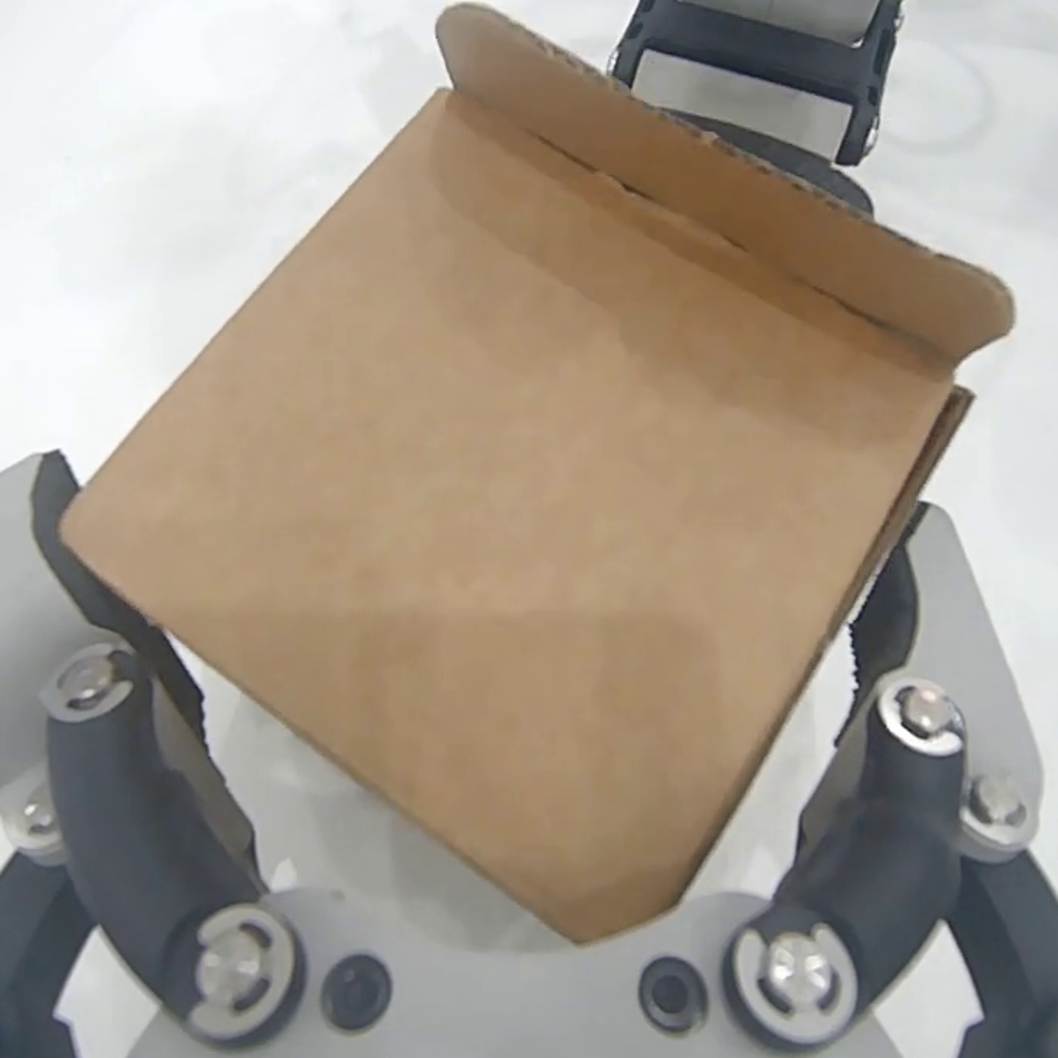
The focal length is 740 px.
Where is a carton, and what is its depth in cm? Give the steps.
Position in the image: (511, 512)
Opposite edges: (332, 757), (774, 174)
Size in the image = √((774 - 332)² + (757 - 174)²) = 732 px
True size ≈ 8.9 cm
Distance = focal length · true size / size in the image = 740 · 8.9 / 732 = 9.0 cm
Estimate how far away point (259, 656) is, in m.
0.084
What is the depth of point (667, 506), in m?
0.093
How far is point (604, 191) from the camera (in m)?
0.111
